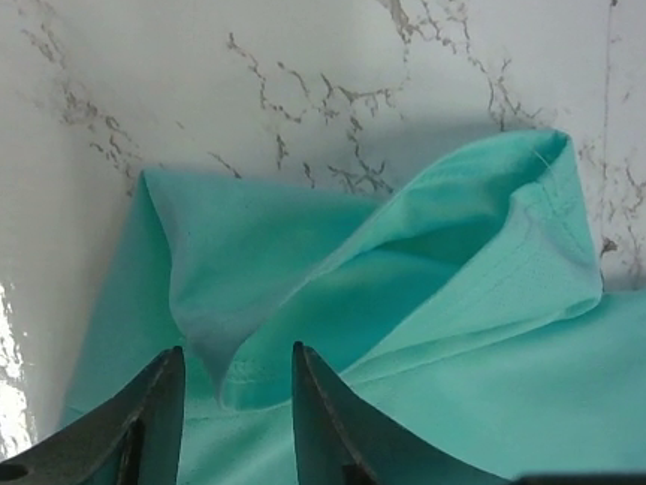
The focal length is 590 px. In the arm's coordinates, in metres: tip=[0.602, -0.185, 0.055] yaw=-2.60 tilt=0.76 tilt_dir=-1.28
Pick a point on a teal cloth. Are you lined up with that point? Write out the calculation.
Teal cloth: pixel (453, 301)
Where the gripper would land, going straight down: (235, 361)
Offset right in the image ≈ 0.065 m
Offset up in the image ≈ 0.011 m
Image right, in the arm's axes = (cos(yaw), sin(yaw)) = (cos(-2.60), sin(-2.60)) = (-0.857, -0.516)
Image up, in the arm's axes = (-sin(yaw), cos(yaw)) = (0.516, -0.857)
Move = offset right × image right + offset up × image up = 0.065 × (-0.857, -0.516) + 0.011 × (0.516, -0.857) = (-0.050, -0.043) m
Target = tip + move = (0.602, -0.185) + (-0.050, -0.043) = (0.552, -0.228) m
Distance to move = √((-0.050)² + (-0.043)²) = 0.066 m
Lined up (within 0.02 m)? 0.066 ≥ 0.02, so no
